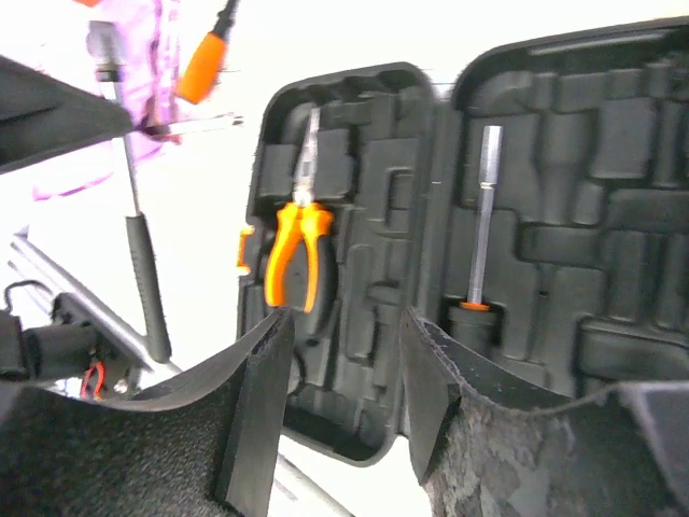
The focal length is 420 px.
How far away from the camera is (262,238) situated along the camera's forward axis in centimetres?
31.6

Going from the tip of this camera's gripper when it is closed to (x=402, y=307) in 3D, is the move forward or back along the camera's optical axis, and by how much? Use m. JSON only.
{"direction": "forward", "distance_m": 0.103}

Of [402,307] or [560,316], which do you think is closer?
[560,316]

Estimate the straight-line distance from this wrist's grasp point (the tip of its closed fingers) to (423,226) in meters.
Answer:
0.12

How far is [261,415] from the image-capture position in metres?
0.10

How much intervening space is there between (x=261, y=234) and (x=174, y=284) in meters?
0.16

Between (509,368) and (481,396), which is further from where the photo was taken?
(509,368)

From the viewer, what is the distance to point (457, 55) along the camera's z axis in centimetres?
27.4

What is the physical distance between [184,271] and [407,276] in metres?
0.26

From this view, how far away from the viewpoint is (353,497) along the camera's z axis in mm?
302

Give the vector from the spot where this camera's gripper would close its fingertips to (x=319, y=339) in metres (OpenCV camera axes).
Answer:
(-0.020, 0.036, 0.151)

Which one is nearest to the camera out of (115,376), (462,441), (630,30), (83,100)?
(462,441)

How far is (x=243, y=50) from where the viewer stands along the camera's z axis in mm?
386

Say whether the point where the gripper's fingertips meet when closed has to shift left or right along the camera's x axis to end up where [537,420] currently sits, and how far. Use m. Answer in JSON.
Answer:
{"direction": "right", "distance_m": 0.020}

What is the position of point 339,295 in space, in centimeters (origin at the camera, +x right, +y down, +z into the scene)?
(-0.6, 2.2, 29.5)

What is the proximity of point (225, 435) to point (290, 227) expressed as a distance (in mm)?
245

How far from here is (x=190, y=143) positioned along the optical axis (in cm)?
42.3

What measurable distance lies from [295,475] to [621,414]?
0.34 metres

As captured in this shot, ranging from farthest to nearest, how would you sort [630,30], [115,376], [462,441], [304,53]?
[115,376] → [304,53] → [630,30] → [462,441]

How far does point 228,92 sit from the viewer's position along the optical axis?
1.295 ft

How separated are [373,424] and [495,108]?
215 mm

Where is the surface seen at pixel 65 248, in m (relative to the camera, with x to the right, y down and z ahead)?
(-0.383, -0.020, 0.564)

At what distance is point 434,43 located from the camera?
0.28 m

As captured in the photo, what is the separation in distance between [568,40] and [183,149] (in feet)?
1.16

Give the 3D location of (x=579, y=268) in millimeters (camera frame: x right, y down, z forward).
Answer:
(115, 3, 208)

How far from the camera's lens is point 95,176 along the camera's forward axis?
1.613ft

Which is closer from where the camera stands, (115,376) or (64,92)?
(64,92)
